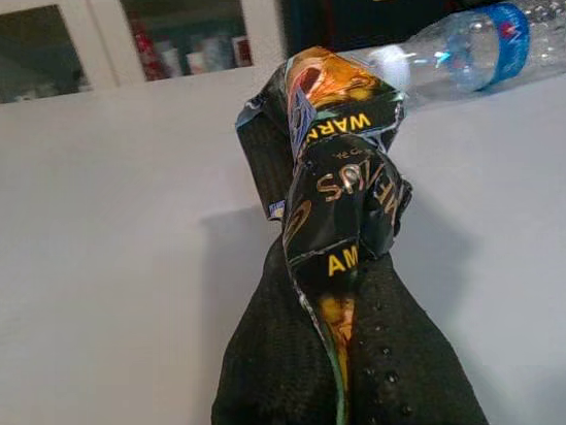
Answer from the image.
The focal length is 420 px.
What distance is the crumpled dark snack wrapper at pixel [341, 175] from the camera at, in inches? 2.9 inches
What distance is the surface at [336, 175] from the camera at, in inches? 2.9 inches
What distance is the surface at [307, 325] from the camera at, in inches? 2.5 inches
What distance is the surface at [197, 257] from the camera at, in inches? 7.3 inches
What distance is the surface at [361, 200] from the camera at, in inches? 2.9 inches
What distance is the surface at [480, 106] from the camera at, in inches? 10.5 inches
